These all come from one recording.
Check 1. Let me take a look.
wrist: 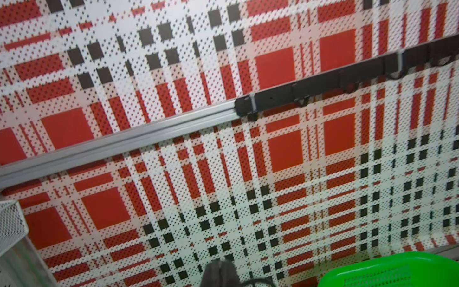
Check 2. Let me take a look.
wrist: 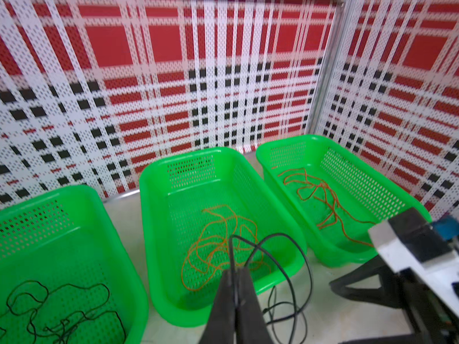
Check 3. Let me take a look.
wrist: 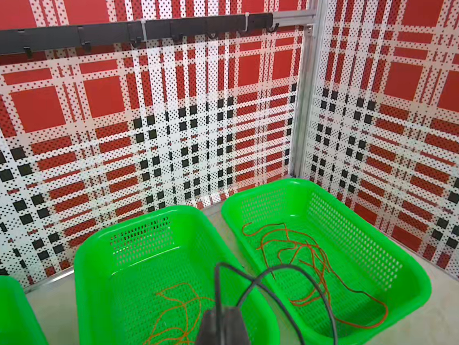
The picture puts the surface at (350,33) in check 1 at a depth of 392 mm.
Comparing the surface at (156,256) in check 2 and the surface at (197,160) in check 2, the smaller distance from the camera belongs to the surface at (156,256) in check 2.
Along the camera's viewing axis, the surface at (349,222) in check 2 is 485 mm out.
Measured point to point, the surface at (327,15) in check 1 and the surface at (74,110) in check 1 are 444 mm apart.
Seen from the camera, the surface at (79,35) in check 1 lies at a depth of 315 mm.
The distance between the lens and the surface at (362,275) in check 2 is 241 mm.
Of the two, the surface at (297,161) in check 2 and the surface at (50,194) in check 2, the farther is the surface at (297,161) in check 2.
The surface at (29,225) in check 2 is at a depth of 414 mm.
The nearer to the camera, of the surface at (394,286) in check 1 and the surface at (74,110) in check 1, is the surface at (74,110) in check 1.
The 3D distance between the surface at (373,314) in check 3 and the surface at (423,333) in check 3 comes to 84 mm.
